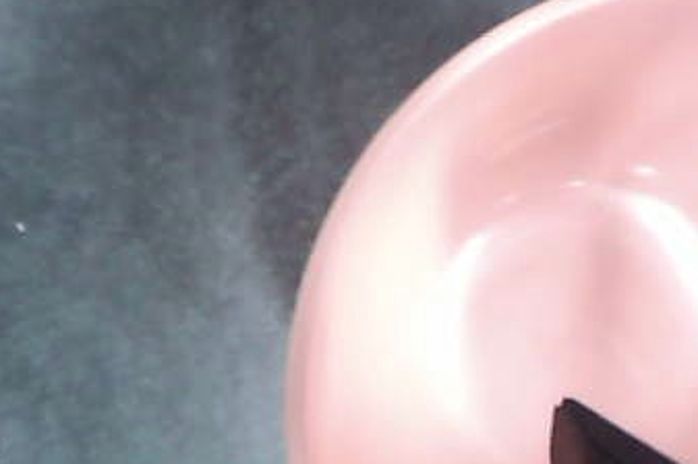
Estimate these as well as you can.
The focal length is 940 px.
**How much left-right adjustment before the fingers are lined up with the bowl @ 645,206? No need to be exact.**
right: 0.07m

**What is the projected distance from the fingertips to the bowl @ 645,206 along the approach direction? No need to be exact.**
approx. 0.06m

